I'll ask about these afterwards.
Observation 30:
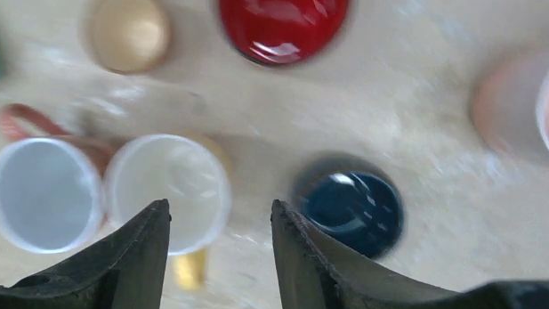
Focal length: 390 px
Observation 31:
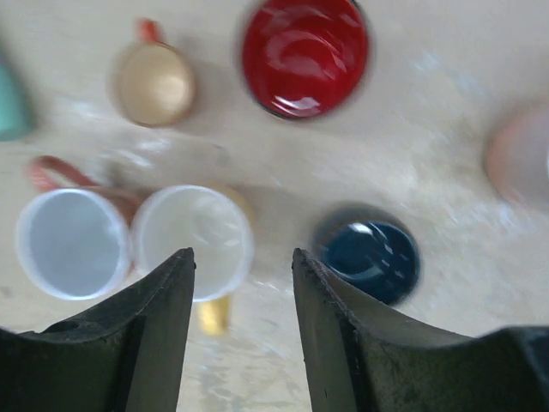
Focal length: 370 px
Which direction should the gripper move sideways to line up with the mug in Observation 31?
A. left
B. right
A

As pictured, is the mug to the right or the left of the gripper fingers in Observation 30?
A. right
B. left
B

